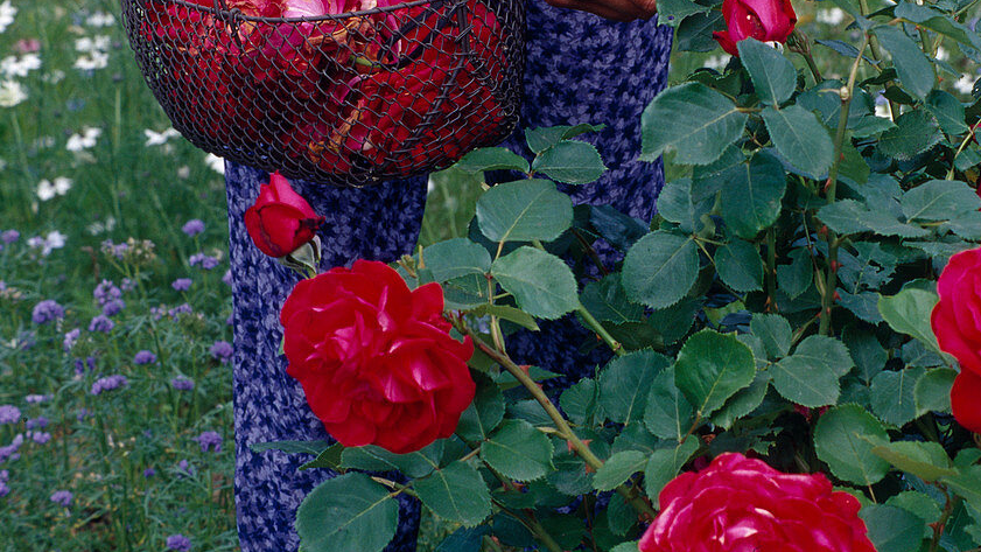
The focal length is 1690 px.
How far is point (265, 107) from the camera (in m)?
1.041
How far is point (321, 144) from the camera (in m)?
1.045
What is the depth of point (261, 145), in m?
1.060
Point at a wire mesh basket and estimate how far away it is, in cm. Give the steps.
Location: (329, 58)
Endpoints: (120, 8), (517, 90)
Apparent size = sqrt((517 - 120)^2 + (90 - 8)^2) = 405 px
Actual size ≈ 25.0 cm
Depth = focal length * actual size / apparent size = 1690 * 25.0 / 405 = 104.3 cm
